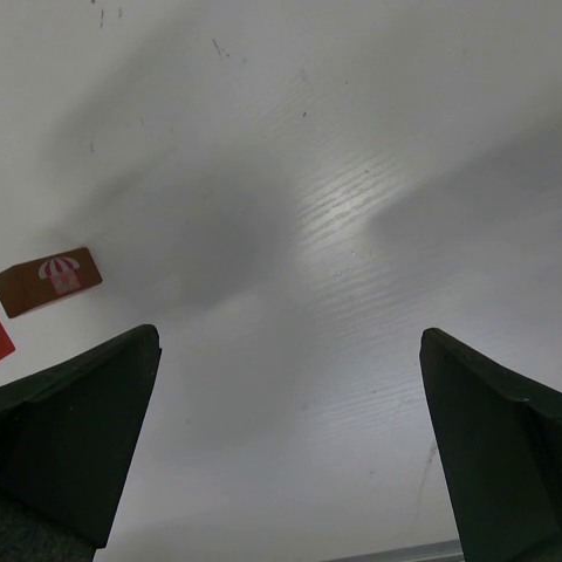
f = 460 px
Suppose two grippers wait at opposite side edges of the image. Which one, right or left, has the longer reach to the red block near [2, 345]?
right

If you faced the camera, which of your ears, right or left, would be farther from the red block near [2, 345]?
left

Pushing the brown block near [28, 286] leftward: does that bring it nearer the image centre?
no

